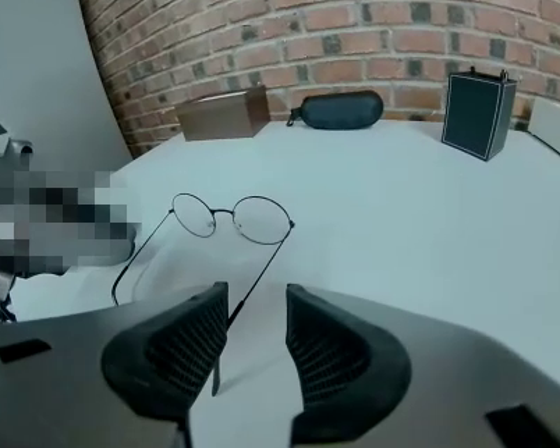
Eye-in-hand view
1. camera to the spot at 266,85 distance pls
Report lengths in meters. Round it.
~0.44 m
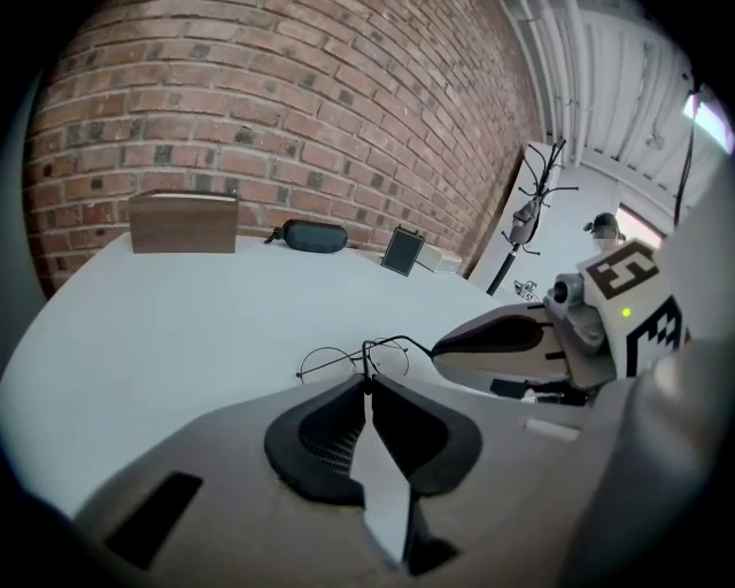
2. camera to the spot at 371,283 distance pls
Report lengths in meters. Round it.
~0.37 m
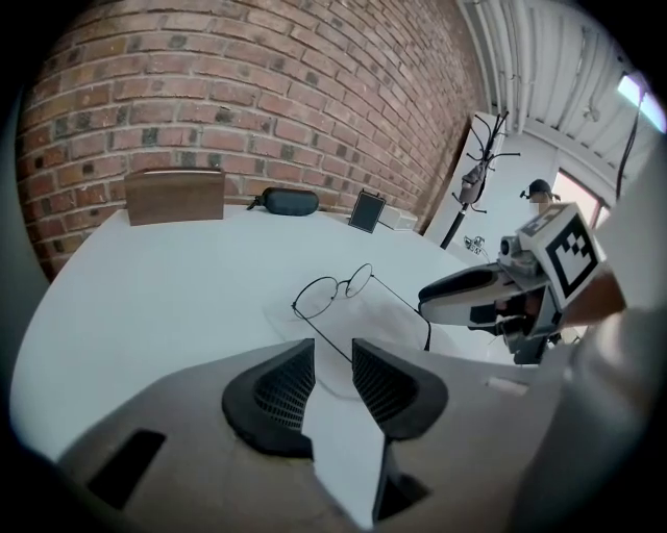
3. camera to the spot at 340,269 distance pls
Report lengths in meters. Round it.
~0.28 m
